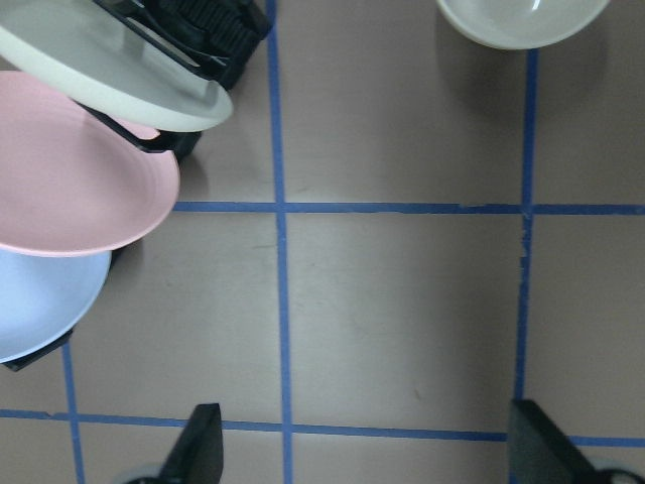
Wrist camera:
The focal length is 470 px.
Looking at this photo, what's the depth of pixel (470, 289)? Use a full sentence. From the viewpoint of this photo, pixel (470, 289) is 18.4 in away.
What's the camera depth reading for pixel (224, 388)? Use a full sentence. The distance between the camera and pixel (224, 388) comes out to 19.9 in.
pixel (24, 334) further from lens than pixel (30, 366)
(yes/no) No.
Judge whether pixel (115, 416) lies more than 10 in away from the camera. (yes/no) Yes.
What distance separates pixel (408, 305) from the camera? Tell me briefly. Pixel (408, 305) appears at a camera distance of 18.7 in.
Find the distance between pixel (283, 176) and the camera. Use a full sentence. In this image, the depth of pixel (283, 176) is roughly 18.2 in.
